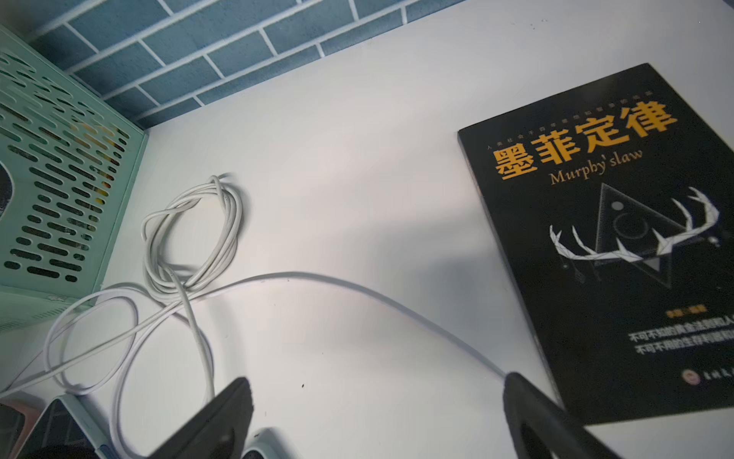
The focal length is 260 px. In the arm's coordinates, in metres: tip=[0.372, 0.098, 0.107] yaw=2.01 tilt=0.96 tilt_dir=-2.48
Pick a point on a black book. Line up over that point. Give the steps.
Black book: at (602, 169)
Going straight down, the gripper lands at: (411, 378)
Gap right in the image ~ 0.150 m
Gap up in the image ~ 0.128 m
Image right, in the arm's axes = (cos(yaw), sin(yaw)) = (cos(2.01), sin(2.01)) = (-0.425, 0.905)
Image up, in the arm's axes = (-sin(yaw), cos(yaw)) = (-0.905, -0.425)
Move = gap right * image right + gap up * image up = 0.150 * (-0.425, 0.905) + 0.128 * (-0.905, -0.425) = (-0.180, 0.081) m
Target = tip + move = (0.372, 0.098) + (-0.180, 0.081) = (0.192, 0.179) m
Distance to move = sqrt((-0.180)**2 + 0.081**2) = 0.197 m
Lined up before moving (within 0.02 m)? 0.197 >= 0.02, so no
